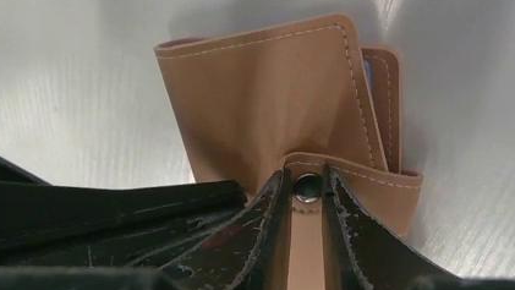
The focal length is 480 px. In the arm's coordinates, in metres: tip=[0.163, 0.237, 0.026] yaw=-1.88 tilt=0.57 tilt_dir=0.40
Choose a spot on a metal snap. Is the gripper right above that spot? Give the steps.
Metal snap: at (307, 189)
Spot straight below the gripper: (309, 174)
Gap right in the image ≈ -0.001 m
Gap up in the image ≈ -0.006 m
Image right, in the arm's axes = (cos(yaw), sin(yaw)) = (cos(-1.88), sin(-1.88)) = (-0.304, -0.953)
Image up, in the arm's axes = (-sin(yaw), cos(yaw)) = (0.953, -0.304)
Move = gap right * image right + gap up * image up = -0.001 * (-0.304, -0.953) + (-0.006) * (0.953, -0.304) = (-0.005, 0.003) m
Target = tip + move = (0.163, 0.237) + (-0.005, 0.003) = (0.158, 0.240) m
Distance to move = sqrt((-0.005)^2 + 0.003^2) = 0.006 m
Lined up (within 0.02 m)? 0.006 < 0.02, so yes
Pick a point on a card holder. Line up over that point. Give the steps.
Card holder: at (268, 99)
Spot straight below the gripper: (309, 174)
Gap right in the image ≈ -0.016 m
Gap up in the image ≈ 0.022 m
Image right, in the arm's axes = (cos(yaw), sin(yaw)) = (cos(-1.88), sin(-1.88)) = (-0.304, -0.953)
Image up, in the arm's axes = (-sin(yaw), cos(yaw)) = (0.953, -0.304)
Move = gap right * image right + gap up * image up = -0.016 * (-0.304, -0.953) + 0.022 * (0.953, -0.304) = (0.026, 0.009) m
Target = tip + move = (0.163, 0.237) + (0.026, 0.009) = (0.189, 0.246) m
Distance to move = sqrt(0.026^2 + 0.009^2) = 0.028 m
Lined up before moving (within 0.02 m)? 0.028 >= 0.02, so no
